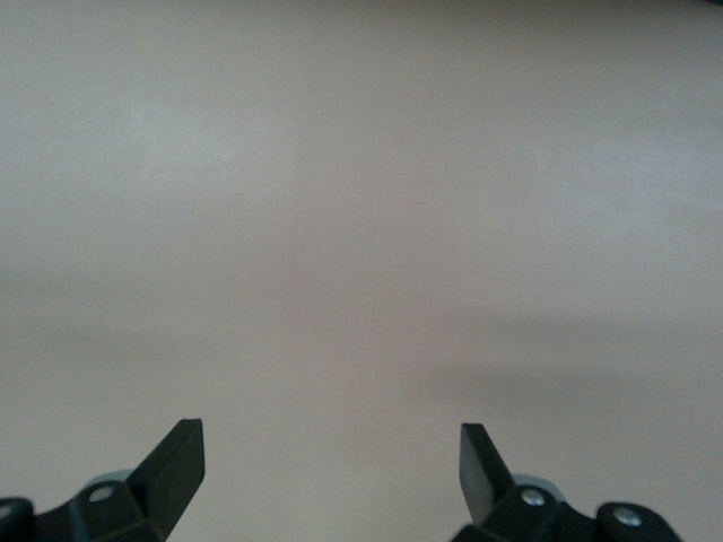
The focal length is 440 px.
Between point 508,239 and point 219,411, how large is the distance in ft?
1.42

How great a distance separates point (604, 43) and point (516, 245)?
0.25m

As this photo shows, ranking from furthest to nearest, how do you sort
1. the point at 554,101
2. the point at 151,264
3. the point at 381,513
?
the point at 381,513 → the point at 151,264 → the point at 554,101

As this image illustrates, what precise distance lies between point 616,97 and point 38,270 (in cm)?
73.9

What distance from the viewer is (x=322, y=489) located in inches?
23.06

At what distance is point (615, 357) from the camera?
1.796 ft

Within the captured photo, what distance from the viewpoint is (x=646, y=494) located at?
57.0cm

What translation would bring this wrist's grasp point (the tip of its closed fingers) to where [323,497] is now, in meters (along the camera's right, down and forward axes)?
(-0.044, 0.244, 0.424)

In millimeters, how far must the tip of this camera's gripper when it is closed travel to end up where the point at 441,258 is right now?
395

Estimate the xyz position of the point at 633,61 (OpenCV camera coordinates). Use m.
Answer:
(0.309, -0.243, 0.498)

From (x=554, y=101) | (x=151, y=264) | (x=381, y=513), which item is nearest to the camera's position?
(x=554, y=101)

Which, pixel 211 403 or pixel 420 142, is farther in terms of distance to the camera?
pixel 211 403

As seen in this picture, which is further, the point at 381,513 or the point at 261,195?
the point at 381,513

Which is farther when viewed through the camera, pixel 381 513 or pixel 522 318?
pixel 381 513

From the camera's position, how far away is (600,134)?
1.675ft

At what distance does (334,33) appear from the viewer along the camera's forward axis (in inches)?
19.81

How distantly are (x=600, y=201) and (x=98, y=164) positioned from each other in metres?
0.61

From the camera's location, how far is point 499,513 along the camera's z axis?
0.10m

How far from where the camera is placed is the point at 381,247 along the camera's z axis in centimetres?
53.8

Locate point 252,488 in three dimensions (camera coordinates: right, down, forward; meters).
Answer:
(-0.152, 0.293, 0.589)

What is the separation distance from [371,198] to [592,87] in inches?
11.30

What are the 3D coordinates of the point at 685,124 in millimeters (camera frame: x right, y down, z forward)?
(375, -173, 506)

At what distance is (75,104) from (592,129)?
2.032 ft

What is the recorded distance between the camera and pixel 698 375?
1.801 feet

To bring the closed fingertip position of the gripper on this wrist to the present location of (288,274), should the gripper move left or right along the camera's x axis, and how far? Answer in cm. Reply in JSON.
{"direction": "left", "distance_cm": 8.3}

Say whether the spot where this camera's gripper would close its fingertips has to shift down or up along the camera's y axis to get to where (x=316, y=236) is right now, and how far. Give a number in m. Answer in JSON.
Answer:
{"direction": "up", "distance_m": 0.104}

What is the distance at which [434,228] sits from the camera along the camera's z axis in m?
0.53
